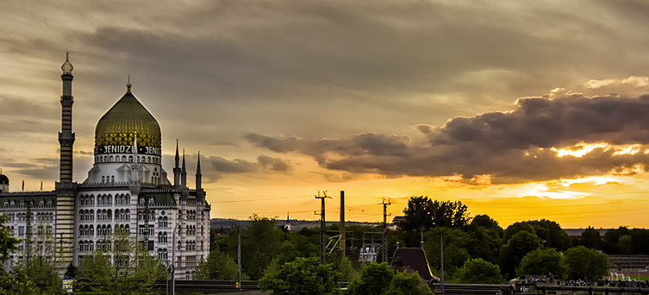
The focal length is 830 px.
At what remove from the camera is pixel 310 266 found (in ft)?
143

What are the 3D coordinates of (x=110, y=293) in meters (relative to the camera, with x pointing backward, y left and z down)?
(-71.68, 18.32, 12.53)

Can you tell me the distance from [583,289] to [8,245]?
47.9 m

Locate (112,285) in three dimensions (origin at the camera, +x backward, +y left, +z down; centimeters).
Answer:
(-7338, 1860, 1215)

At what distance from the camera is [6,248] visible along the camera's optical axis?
46347 mm

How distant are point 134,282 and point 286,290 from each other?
115 feet

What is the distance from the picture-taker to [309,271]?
4341 cm

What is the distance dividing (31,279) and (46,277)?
116 cm

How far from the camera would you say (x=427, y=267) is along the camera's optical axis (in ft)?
241

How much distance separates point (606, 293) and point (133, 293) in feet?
134

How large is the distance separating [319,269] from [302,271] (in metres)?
0.97

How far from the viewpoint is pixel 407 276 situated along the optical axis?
4461cm

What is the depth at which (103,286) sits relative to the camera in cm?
7680

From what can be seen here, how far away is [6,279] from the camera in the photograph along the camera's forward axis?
146 feet

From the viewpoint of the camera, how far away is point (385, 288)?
44481 mm

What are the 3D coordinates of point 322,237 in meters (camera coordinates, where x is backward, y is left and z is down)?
(-68.45, 0.14, 7.43)

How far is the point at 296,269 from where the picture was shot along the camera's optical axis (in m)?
43.2
